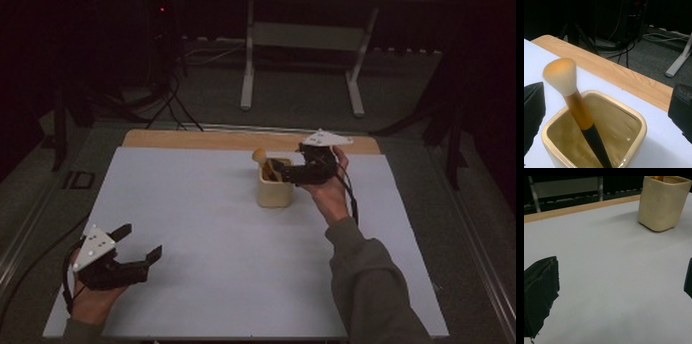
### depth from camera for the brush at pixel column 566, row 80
12.7 cm

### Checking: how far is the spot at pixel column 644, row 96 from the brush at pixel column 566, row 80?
26.2 cm

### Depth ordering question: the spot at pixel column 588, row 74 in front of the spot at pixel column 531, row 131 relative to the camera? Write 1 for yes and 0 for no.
0

